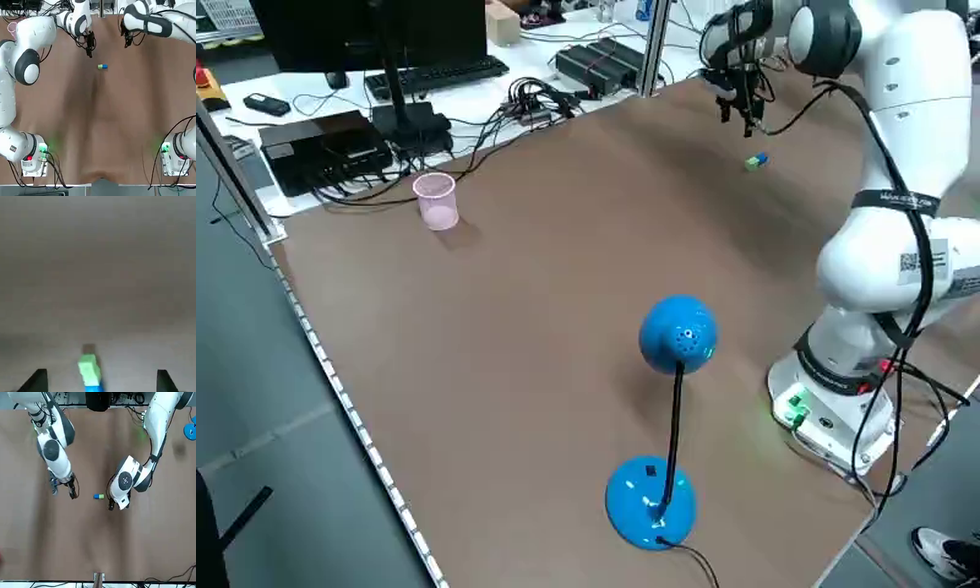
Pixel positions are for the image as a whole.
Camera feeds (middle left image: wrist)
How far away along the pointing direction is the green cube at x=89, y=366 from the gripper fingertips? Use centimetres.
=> 9.4
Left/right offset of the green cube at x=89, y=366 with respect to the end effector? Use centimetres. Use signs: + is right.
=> -2.6
